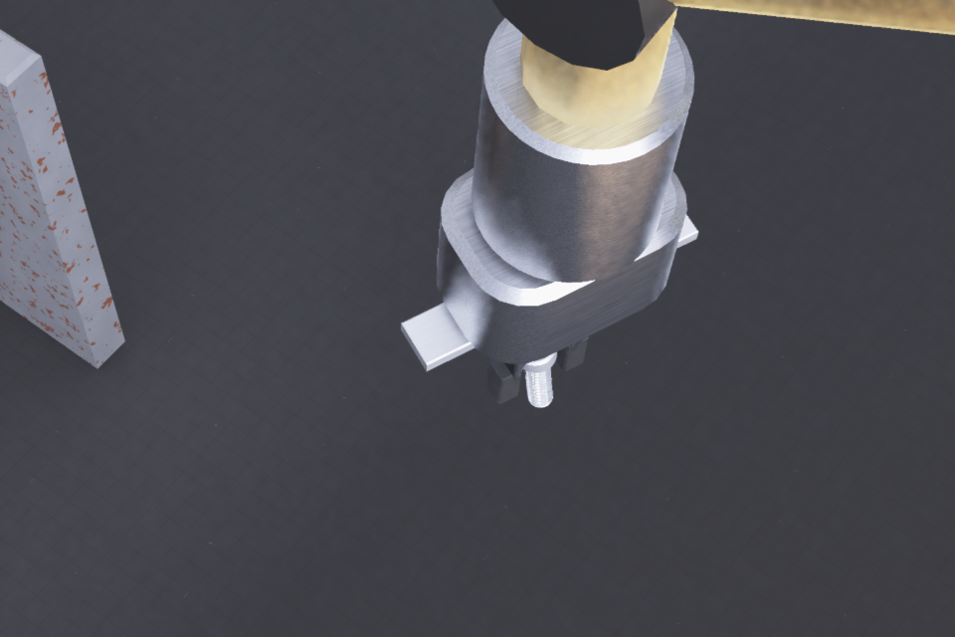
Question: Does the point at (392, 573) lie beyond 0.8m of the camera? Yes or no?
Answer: Yes

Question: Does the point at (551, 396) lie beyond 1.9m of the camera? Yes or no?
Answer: No

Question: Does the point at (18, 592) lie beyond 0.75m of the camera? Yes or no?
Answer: Yes

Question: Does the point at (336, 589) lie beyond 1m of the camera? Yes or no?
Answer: Yes

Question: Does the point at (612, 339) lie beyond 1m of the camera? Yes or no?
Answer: Yes

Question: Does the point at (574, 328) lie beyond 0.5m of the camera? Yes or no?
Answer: Yes

